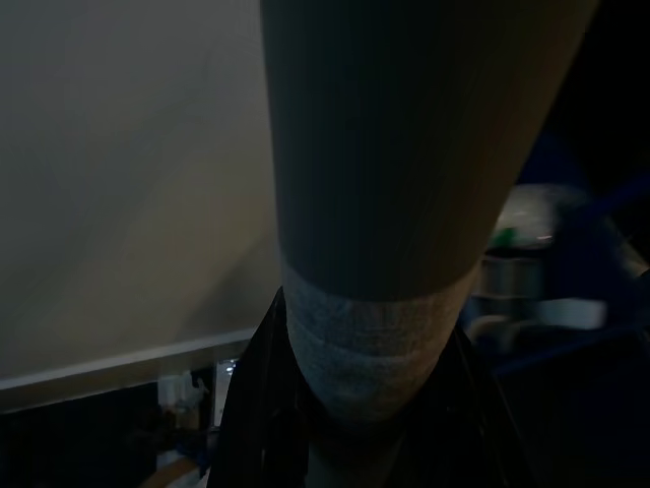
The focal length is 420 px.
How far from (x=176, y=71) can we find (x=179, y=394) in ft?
1.90

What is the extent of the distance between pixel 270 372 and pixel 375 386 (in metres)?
0.02

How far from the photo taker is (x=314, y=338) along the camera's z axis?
59mm

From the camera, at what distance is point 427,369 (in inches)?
2.55

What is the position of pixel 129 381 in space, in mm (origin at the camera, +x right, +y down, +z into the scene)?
(-355, 247, 736)

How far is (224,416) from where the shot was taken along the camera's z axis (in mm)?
64

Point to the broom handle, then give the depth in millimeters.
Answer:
[397, 202], 48 millimeters

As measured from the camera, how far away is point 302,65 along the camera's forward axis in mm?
44

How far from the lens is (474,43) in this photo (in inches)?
1.53

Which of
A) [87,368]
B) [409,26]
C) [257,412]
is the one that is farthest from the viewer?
[87,368]

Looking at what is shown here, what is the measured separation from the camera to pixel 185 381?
0.75 meters

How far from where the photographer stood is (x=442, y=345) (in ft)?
0.21

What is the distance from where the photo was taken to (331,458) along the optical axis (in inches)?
2.99

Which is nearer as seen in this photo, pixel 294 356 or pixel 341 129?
pixel 341 129

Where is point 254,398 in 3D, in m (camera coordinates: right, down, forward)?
(-0.011, 0.024, 0.063)

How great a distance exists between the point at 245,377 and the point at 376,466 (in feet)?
0.11

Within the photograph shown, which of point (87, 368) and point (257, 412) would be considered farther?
point (87, 368)

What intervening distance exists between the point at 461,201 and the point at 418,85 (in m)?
0.01
